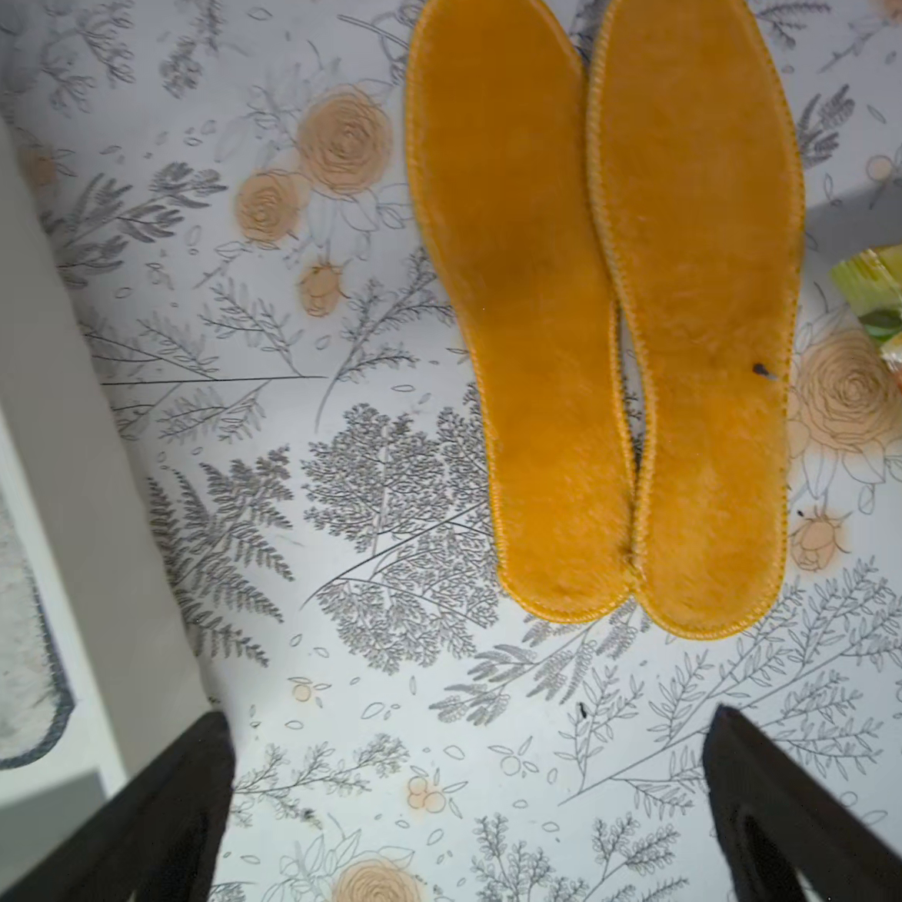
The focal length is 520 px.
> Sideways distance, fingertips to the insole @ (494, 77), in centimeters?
1.0 cm right.
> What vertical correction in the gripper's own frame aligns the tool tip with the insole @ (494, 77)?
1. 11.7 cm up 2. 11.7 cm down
1
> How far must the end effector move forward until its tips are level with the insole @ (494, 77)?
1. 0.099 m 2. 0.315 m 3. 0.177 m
3
